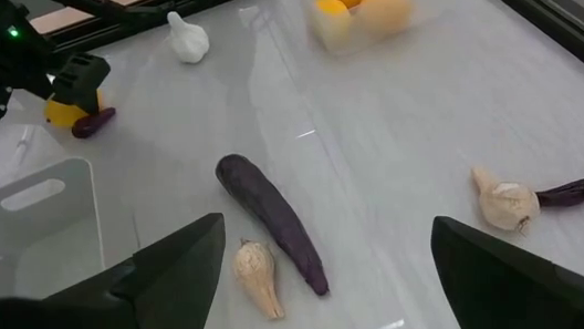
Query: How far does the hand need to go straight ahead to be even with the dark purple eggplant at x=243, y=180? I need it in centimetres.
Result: 21.8
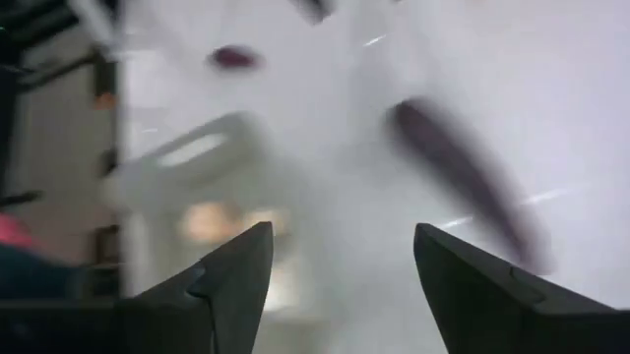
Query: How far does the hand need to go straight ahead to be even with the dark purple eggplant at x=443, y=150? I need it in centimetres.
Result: 14.1
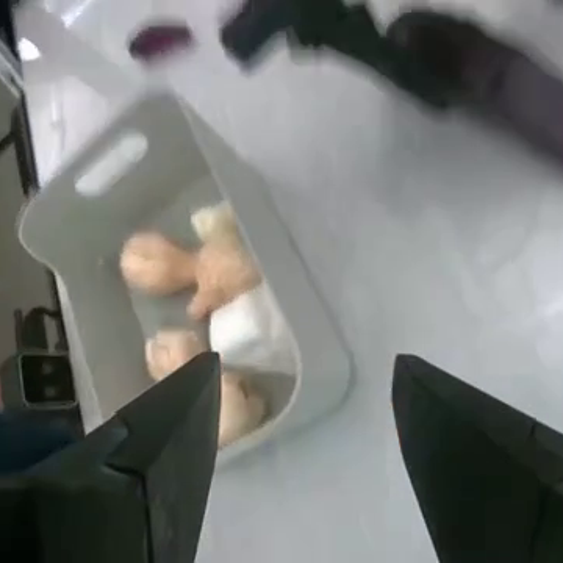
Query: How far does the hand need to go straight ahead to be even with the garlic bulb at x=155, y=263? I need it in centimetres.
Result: 20.4
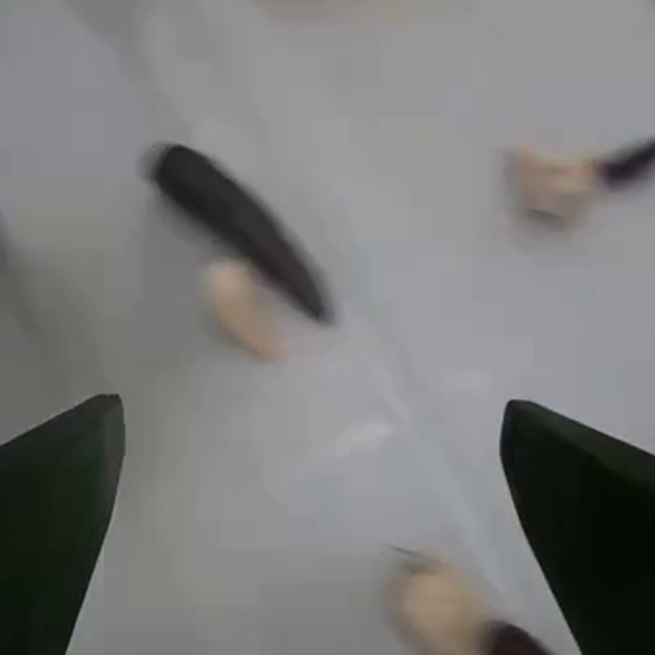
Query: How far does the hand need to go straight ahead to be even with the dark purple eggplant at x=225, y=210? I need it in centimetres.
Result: 30.7
